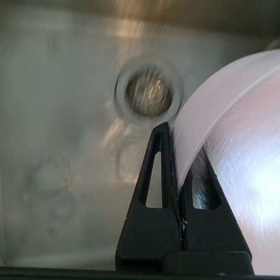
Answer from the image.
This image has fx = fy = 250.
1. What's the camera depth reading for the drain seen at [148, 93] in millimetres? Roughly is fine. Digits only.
443
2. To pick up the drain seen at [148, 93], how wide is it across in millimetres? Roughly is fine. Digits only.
122
